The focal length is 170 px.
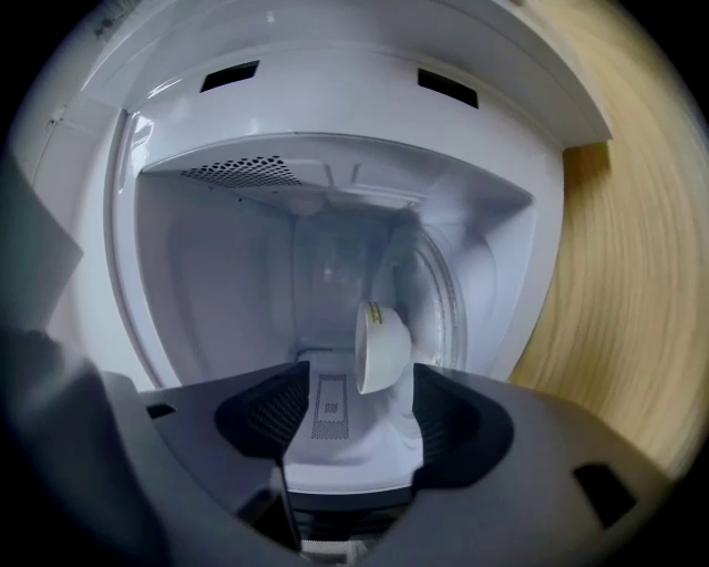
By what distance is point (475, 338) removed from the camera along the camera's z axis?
95 mm

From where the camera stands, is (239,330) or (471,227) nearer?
(471,227)

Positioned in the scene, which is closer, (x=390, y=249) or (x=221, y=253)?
(x=221, y=253)

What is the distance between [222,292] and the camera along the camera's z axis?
0.496ft

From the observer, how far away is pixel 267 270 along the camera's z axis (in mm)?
254

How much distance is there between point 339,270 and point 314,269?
53mm

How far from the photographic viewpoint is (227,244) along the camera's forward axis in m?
0.15

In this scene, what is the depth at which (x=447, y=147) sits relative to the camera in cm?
4.2

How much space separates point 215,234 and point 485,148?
0.686 feet

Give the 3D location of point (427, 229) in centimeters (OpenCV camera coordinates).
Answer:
(6.9, -5.2, 15.3)

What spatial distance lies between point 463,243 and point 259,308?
26.8cm

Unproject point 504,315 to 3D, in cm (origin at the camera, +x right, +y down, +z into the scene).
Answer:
(8.4, 1.8, 7.6)

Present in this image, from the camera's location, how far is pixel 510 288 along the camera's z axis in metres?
0.07

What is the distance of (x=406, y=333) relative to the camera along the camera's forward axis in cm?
16.0

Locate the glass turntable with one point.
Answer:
(444,299)

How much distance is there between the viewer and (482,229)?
8.9cm

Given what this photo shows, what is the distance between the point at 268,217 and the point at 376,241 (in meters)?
0.20

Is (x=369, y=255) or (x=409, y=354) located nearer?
(x=409, y=354)

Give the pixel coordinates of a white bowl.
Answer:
(383, 349)
